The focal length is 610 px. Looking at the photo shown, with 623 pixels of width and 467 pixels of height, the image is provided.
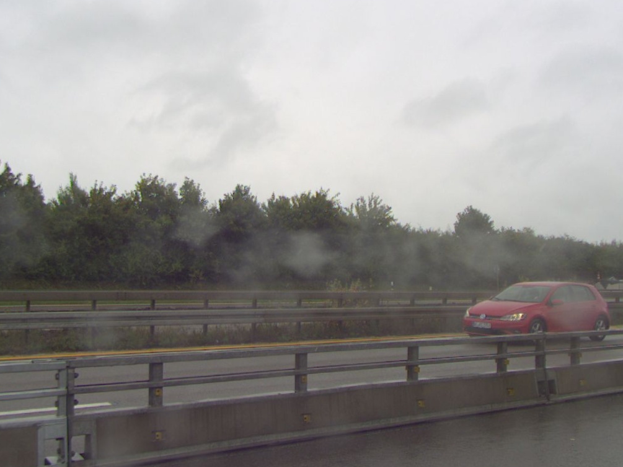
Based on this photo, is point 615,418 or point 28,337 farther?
point 28,337

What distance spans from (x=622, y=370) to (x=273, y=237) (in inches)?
1494

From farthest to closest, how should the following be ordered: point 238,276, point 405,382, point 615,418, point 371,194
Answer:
point 371,194
point 238,276
point 615,418
point 405,382

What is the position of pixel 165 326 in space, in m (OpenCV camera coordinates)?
(-3.41, 2.07, 13.82)

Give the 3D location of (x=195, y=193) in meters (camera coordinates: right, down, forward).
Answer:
(-8.08, -2.70, 41.96)

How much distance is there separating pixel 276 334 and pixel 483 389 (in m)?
7.83

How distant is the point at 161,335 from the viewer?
13.1m

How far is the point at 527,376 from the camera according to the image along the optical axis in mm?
8207

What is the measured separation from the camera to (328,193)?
48610mm

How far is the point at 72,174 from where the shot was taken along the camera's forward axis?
3813cm

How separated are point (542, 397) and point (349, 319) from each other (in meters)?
8.89

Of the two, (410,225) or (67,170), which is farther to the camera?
(410,225)

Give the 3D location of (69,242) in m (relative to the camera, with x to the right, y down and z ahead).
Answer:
(-15.16, 0.49, 36.76)

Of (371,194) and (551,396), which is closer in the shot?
(551,396)

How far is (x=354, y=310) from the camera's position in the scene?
16307 mm

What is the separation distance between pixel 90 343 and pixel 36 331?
46.9 inches

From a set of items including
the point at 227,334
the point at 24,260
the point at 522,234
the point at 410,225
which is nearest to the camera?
the point at 227,334

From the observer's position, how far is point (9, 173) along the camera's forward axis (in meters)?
35.9

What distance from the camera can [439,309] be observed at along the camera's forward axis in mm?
18177

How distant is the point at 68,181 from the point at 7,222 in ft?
15.1

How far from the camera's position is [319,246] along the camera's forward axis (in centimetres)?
4924

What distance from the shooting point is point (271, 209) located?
46888mm

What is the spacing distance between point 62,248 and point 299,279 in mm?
18126
